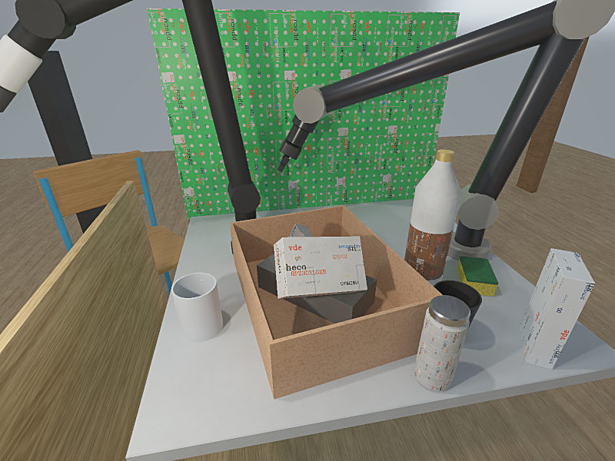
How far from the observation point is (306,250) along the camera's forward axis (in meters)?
0.59

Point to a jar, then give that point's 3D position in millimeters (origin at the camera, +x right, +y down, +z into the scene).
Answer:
(441, 342), at (195, 162, 490)

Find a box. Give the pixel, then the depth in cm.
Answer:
(554, 306), 52.8 cm

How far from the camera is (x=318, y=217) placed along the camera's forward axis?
0.88 m

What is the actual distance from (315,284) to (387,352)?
0.554 ft

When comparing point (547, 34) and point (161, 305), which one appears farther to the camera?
point (161, 305)

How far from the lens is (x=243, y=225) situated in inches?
32.04

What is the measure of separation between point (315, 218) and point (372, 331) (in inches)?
15.62

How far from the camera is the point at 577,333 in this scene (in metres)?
0.65

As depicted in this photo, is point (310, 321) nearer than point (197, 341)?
No

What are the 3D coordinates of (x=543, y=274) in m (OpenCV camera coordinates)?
(0.411, 0.077, 0.589)

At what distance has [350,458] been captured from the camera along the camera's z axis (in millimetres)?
1186

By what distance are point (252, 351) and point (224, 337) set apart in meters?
0.07

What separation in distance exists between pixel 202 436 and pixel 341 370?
0.23m

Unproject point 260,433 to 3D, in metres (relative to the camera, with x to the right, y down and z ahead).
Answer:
(-0.068, 0.293, 0.486)

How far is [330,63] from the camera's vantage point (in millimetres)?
967

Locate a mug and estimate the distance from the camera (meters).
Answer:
[198, 310], 0.601 meters

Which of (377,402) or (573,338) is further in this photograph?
(573,338)

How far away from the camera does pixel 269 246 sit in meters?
0.86

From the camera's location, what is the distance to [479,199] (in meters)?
0.79
